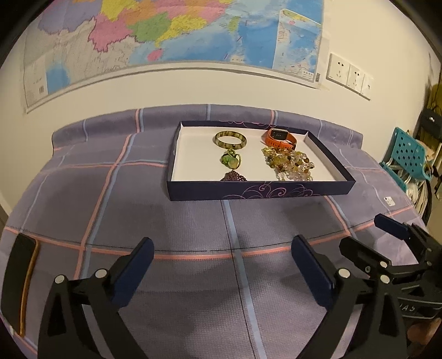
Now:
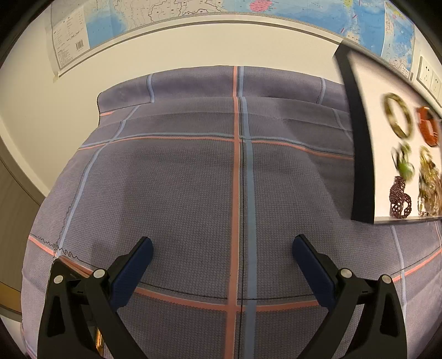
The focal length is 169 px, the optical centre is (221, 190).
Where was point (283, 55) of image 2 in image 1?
[173, 92]
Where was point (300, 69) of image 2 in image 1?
[189, 101]
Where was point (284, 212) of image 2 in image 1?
[120, 202]
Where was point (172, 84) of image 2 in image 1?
[97, 127]
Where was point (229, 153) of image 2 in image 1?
[106, 173]
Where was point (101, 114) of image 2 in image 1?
[54, 149]
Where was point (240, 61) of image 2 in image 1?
[142, 104]
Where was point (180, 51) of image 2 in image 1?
[103, 101]
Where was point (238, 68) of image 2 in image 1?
[139, 110]
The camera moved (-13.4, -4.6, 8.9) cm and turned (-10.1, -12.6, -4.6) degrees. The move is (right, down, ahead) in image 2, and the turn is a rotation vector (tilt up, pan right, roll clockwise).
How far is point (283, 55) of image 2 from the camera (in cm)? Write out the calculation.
Match in image 1: (173, 92)
Lens distortion: too large to triangulate
Depth by eye ≈ 22.3 cm
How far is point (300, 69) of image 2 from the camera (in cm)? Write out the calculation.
Match in image 1: (189, 101)
Lens distortion: too large to triangulate
Depth by eye ≈ 23.8 cm
